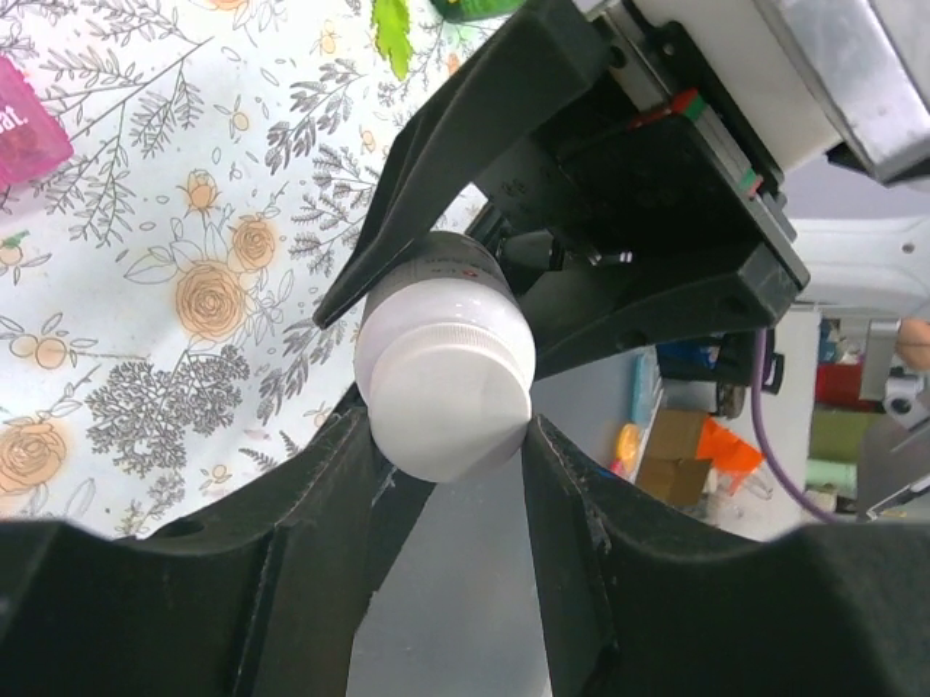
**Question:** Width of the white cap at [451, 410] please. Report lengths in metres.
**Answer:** Roughly 0.038 meters.

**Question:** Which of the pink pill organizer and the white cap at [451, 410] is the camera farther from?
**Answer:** The pink pill organizer.

